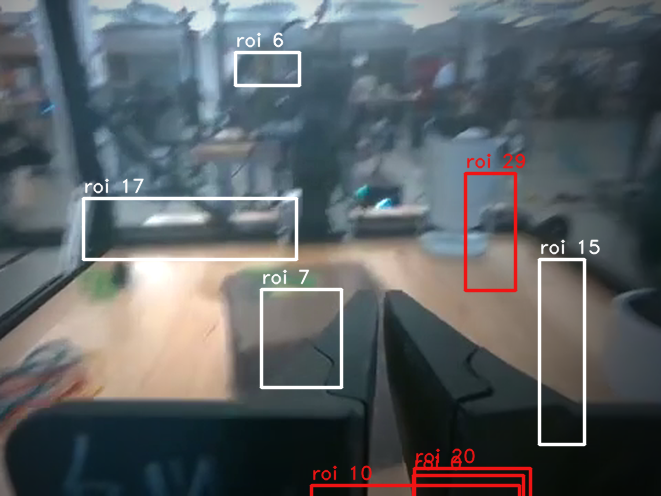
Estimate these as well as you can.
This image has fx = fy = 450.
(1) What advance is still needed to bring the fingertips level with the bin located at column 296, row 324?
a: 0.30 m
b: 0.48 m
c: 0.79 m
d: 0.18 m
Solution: a
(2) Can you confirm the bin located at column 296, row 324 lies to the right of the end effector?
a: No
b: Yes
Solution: a
